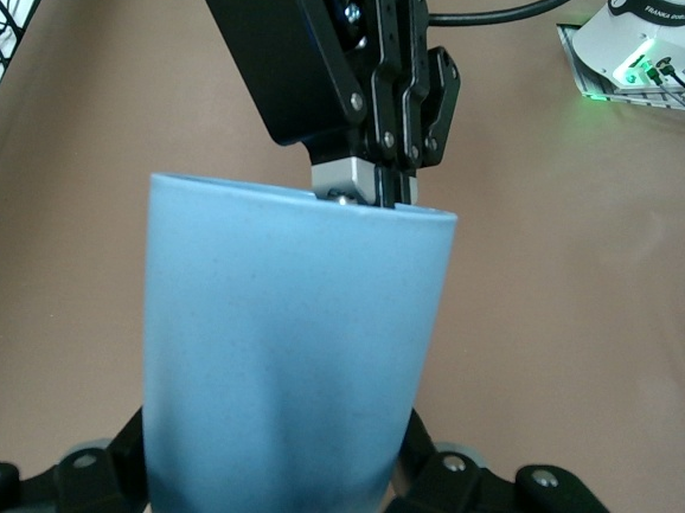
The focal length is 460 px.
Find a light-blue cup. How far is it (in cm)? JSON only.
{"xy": [290, 302], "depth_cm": 8.9}
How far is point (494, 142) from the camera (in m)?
0.709
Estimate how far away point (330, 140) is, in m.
0.128
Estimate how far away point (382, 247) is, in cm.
9.0
